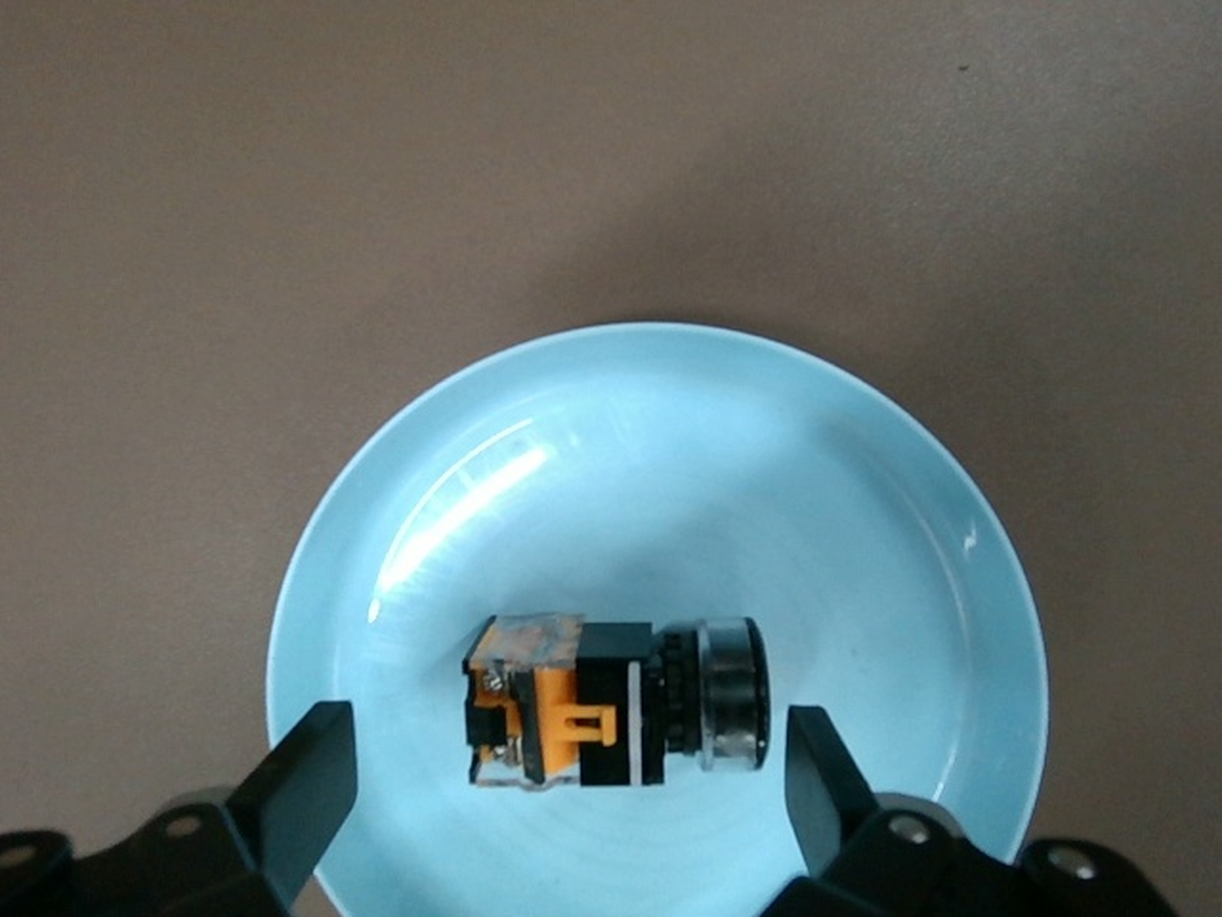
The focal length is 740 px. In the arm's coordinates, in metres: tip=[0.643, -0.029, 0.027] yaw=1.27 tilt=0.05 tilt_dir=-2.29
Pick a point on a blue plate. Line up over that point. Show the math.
Blue plate: pixel (917, 499)
Going straight down, the gripper lands at: (570, 746)
Error right in the image ≈ 0.081 m
Error up in the image ≈ 0.051 m
Image right, in the arm's axes = (cos(yaw), sin(yaw)) = (cos(1.27), sin(1.27)) = (0.296, 0.955)
Image up, in the arm's axes = (-sin(yaw), cos(yaw)) = (-0.955, 0.296)
Move = error right · image right + error up · image up = 0.081 · (0.296, 0.955) + 0.051 · (-0.955, 0.296) = (-0.025, 0.092) m
Goal = tip + move = (0.643, -0.029) + (-0.025, 0.092) = (0.618, 0.063) m
Distance to move = √((-0.025)² + 0.092²) = 0.095 m
Lined up before moving (within 0.02 m)? 0.095 ≥ 0.02, so no
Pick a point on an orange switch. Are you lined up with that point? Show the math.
Orange switch: pixel (604, 715)
Going straight down, the gripper lands at: (570, 746)
Error right in the image ≈ 0.008 m
Error up in the image ≈ 0.010 m
Image right, in the arm's axes = (cos(yaw), sin(yaw)) = (cos(1.27), sin(1.27)) = (0.296, 0.955)
Image up, in the arm's axes = (-sin(yaw), cos(yaw)) = (-0.955, 0.296)
Move = error right · image right + error up · image up = 0.008 · (0.296, 0.955) + 0.010 · (-0.955, 0.296) = (-0.007, 0.011) m
Goal = tip + move = (0.643, -0.029) + (-0.007, 0.011) = (0.636, -0.018) m
Distance to move = √((-0.007)² + 0.011²) = 0.013 m
Lined up (within 0.02 m)? 0.013 < 0.02, so yes
